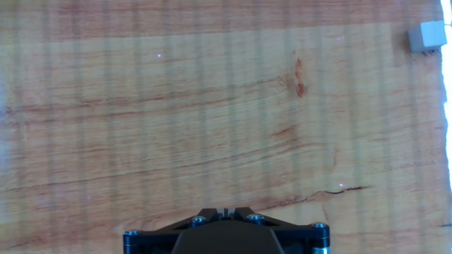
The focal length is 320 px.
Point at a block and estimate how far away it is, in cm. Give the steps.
Location: (427, 34)
Edges: (425, 23), (429, 50)
Apparent span = √((429 − 425)² + (50 − 23)²) = 27 px
Real span ≈ 3.4 cm
Distance = focal length × real span ÷ apparent span = 320 × 3.4 ÷ 27 = 40.3 cm
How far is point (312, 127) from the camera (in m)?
0.421
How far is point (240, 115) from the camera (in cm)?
42.2
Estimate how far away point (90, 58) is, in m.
0.423
